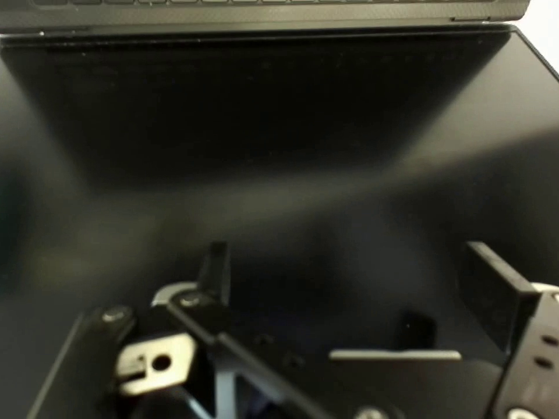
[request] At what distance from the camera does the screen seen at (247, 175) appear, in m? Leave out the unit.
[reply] 0.203
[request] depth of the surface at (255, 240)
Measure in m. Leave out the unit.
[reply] 0.182
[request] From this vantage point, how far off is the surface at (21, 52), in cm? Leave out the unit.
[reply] 23.8
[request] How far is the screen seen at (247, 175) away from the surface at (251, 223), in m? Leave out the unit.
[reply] 0.028
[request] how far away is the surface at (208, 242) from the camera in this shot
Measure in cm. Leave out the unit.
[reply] 17.9
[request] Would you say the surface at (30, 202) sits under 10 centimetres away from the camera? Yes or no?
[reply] No.
